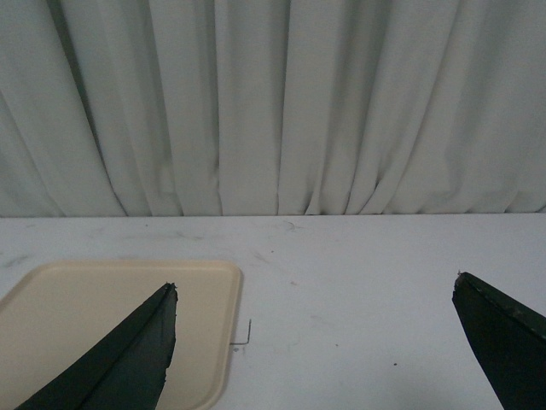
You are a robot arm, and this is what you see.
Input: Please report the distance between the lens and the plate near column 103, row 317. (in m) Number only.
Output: 0.429
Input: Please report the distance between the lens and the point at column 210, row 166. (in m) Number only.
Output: 0.561
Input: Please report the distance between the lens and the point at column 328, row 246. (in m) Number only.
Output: 0.557
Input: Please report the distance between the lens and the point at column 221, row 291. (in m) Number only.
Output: 0.466
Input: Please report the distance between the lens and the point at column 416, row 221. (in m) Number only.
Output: 0.619
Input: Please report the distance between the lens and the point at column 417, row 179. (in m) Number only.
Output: 0.583
